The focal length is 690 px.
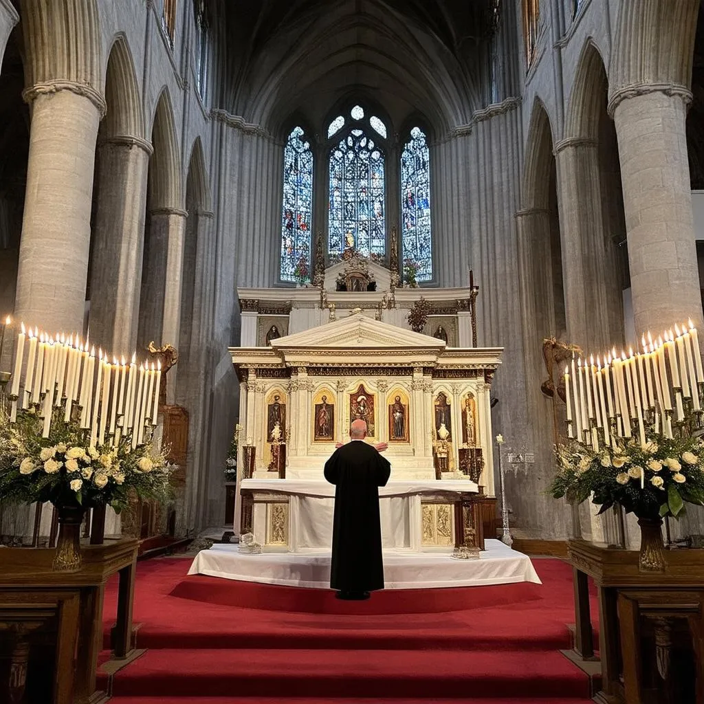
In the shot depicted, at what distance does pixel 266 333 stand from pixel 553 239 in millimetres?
8391

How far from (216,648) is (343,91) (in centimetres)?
2430

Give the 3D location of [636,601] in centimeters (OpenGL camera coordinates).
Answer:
(190, -167, -464)

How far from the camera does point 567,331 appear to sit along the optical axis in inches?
602

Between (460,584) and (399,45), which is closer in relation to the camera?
(460,584)

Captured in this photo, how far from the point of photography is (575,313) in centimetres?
1423

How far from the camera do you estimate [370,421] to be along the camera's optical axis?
1361 cm

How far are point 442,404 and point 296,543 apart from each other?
5.76m

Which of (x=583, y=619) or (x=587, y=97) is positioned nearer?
(x=583, y=619)

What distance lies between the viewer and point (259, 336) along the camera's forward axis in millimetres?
19297

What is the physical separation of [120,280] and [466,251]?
1178 cm

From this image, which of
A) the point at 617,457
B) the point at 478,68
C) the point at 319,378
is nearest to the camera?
the point at 617,457

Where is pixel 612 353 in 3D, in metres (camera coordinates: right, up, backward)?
(2.31, -0.01, -6.17)

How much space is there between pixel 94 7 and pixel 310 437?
27.2ft

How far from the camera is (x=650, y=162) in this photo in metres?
11.2

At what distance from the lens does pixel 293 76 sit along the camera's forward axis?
24141mm

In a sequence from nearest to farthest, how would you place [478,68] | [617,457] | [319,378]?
[617,457]
[319,378]
[478,68]

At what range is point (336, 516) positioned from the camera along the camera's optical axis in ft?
22.8

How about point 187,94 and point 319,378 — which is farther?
point 187,94

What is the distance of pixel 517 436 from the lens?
1731 cm

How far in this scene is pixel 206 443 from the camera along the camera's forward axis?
18.7 metres

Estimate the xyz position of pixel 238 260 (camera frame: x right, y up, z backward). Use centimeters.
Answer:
(-356, 287, -2170)

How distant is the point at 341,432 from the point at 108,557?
860 centimetres
